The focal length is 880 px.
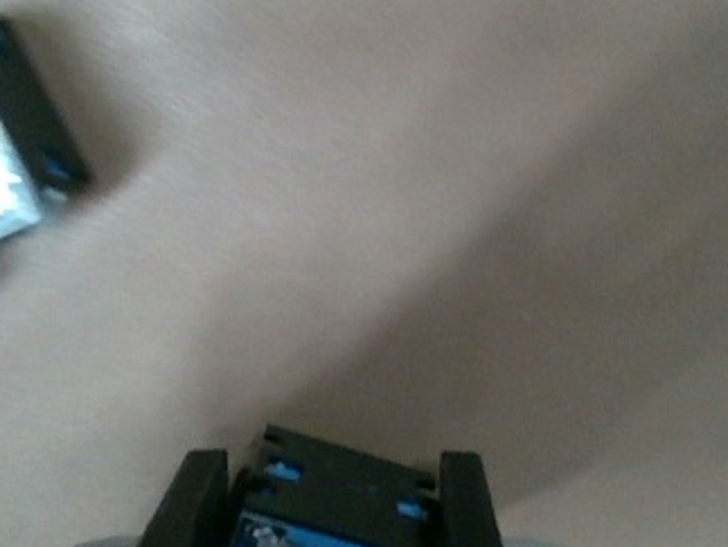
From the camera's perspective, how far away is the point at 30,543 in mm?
175

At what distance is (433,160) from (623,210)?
0.116 feet

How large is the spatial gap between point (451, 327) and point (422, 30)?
2.13 inches

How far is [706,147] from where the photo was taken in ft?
0.498

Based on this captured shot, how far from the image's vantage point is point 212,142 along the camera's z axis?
0.503ft

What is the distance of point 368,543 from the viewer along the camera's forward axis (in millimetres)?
135

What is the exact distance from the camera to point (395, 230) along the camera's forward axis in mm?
157

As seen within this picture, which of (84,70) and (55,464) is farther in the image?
(55,464)

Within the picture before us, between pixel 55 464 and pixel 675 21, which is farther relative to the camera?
pixel 55 464

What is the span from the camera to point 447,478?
0.150 metres

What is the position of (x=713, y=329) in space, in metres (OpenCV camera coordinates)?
(0.065, 0.010, 0.161)

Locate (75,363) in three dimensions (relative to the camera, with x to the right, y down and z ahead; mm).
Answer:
(-53, 16, 165)

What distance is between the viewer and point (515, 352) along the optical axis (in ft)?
0.534

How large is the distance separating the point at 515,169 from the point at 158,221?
64 mm

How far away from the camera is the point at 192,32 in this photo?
14.8 centimetres

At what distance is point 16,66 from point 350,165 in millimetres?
58

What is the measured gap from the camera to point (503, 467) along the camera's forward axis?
16.9 cm

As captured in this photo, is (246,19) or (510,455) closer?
(246,19)

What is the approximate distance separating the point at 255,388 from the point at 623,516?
0.075m

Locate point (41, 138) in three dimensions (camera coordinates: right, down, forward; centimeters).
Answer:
(-5.1, -2.2, 14.0)

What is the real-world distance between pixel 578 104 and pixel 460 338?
0.048m
